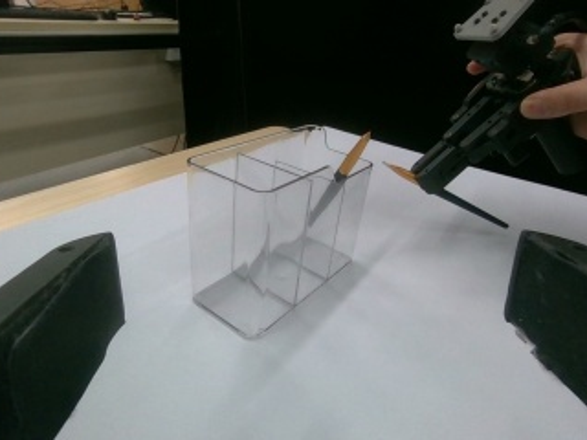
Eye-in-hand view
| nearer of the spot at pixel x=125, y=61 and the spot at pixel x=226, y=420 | The spot at pixel x=226, y=420. |
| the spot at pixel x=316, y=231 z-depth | 10.1 in. |
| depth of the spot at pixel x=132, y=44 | 44.8 in. |
